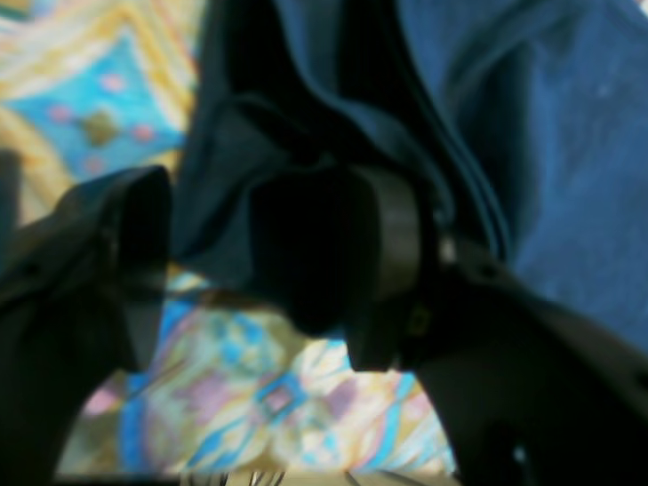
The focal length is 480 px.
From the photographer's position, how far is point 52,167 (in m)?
0.10

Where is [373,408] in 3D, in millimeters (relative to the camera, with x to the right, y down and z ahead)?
(15, 51, 154)

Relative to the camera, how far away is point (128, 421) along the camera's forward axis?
0.12m

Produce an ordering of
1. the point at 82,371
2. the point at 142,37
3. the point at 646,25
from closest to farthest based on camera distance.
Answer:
the point at 82,371, the point at 142,37, the point at 646,25

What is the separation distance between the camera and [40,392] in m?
0.07

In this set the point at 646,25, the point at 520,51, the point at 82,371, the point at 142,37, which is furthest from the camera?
the point at 646,25

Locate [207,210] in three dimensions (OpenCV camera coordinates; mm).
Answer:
(-27, -7, 107)

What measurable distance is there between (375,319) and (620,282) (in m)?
0.11

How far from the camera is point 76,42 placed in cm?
9.9

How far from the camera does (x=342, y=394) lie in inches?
5.85

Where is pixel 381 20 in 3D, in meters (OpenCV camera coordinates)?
(0.013, -0.052, 0.113)

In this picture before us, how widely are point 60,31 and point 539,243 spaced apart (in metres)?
0.14

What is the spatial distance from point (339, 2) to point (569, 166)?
0.08m

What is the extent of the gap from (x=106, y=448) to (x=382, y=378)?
8.2cm

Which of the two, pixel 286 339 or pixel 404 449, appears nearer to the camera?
pixel 286 339

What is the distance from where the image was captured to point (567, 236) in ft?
0.50

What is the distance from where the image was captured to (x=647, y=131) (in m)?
0.16

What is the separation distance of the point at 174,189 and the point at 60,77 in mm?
35

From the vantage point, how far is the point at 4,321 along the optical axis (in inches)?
2.52

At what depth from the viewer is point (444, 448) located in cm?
17.0

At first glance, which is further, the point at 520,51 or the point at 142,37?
the point at 520,51

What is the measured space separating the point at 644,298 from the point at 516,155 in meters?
0.08

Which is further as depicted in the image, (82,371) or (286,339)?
(286,339)
